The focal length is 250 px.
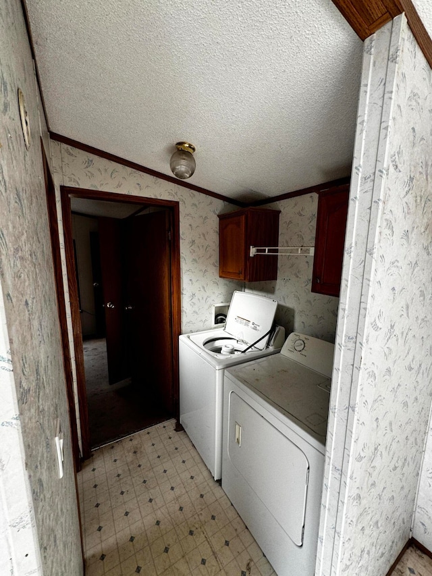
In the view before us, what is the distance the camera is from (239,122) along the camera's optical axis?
1.19 m

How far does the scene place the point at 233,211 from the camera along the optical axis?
211 centimetres

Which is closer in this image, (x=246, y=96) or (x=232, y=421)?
(x=246, y=96)

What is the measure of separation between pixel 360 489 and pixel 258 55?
5.15 ft

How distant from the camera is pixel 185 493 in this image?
1.73 meters

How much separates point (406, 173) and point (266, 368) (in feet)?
4.24

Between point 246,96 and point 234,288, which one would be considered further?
point 234,288

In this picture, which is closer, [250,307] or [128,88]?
[128,88]

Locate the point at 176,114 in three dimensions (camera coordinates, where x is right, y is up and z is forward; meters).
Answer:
(-0.19, 0.83, 1.19)

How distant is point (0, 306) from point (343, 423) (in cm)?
97

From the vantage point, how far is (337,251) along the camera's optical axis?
1295 mm

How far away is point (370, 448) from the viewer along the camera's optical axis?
2.94 feet

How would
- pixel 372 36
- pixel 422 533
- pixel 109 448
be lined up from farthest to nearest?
pixel 109 448, pixel 422 533, pixel 372 36

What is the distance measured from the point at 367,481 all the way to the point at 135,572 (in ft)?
4.28

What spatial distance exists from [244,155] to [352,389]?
1366 millimetres

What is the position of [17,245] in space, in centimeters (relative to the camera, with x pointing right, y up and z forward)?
(-35, 8, 44)

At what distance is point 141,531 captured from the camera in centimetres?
149

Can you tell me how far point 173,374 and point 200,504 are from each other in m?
0.97

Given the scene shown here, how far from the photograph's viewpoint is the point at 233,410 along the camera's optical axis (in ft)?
5.04

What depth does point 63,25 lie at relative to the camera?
0.81m

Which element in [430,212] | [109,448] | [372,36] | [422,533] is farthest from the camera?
[109,448]

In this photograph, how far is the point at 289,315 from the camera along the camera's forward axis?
2.17 m

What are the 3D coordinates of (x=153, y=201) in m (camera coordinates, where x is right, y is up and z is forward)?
(-0.50, 0.70, 2.00)
